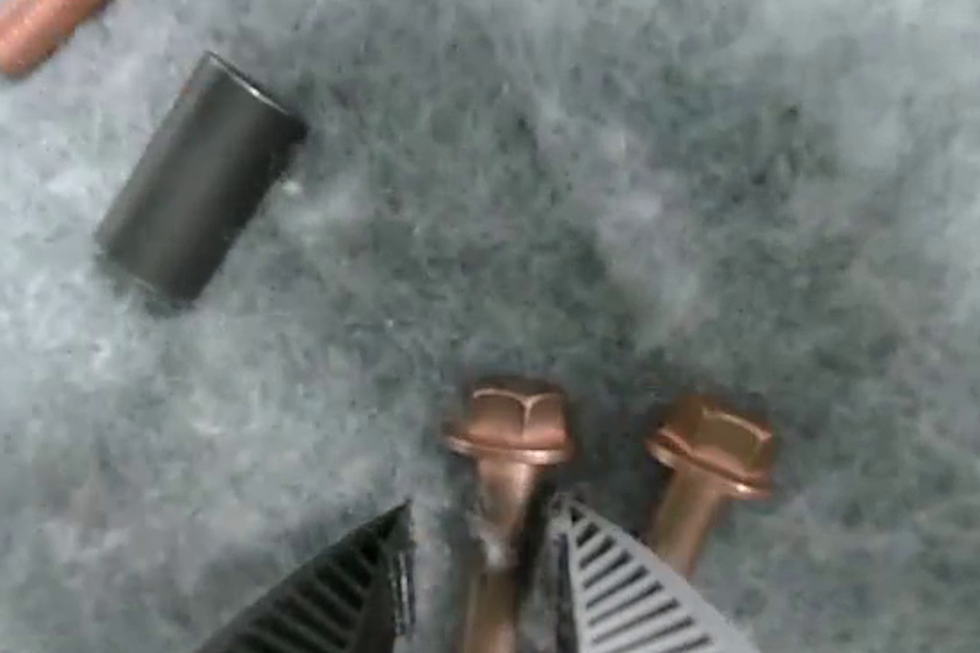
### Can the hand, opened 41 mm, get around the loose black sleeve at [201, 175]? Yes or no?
Yes

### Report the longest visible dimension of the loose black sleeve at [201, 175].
3.4 cm

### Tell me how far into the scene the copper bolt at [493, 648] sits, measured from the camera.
12.2 cm

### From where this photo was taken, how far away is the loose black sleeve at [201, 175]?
11.8 cm

